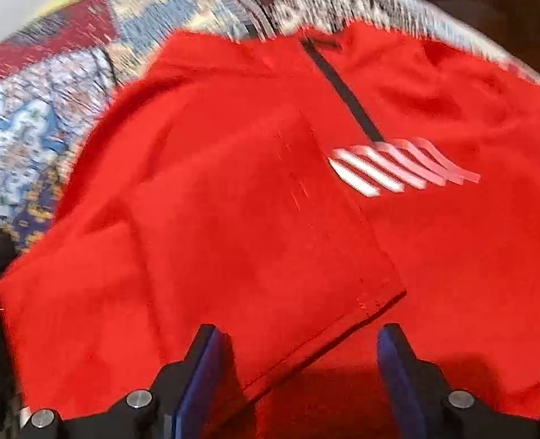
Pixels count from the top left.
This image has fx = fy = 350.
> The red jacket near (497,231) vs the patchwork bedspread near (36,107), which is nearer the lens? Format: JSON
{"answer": "red jacket"}
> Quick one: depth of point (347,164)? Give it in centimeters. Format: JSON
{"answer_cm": 18.2}
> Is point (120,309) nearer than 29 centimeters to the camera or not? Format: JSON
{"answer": true}
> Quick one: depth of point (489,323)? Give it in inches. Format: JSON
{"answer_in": 4.9}
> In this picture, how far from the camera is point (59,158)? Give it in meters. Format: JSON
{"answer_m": 0.249}
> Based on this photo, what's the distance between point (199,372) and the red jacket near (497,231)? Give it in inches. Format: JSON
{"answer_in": 6.3}
